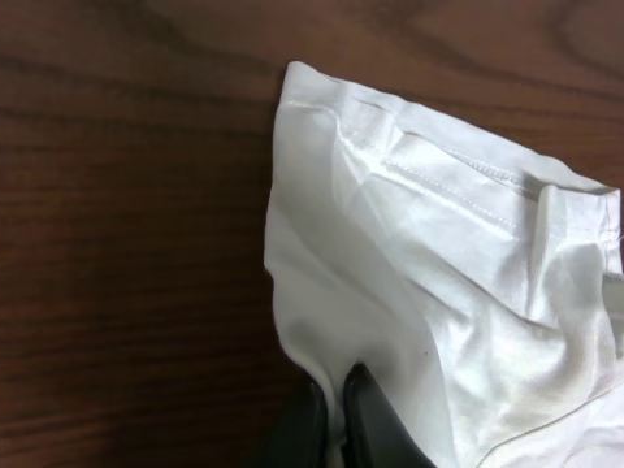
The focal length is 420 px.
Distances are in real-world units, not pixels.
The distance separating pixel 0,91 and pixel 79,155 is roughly 3 centimeters.
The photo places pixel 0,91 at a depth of 15 centimeters.
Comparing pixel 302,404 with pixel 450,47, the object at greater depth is pixel 450,47.
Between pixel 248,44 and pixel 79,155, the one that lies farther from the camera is pixel 248,44.
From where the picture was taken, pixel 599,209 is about 19 centimeters away.
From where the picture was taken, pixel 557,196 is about 18 centimeters away.
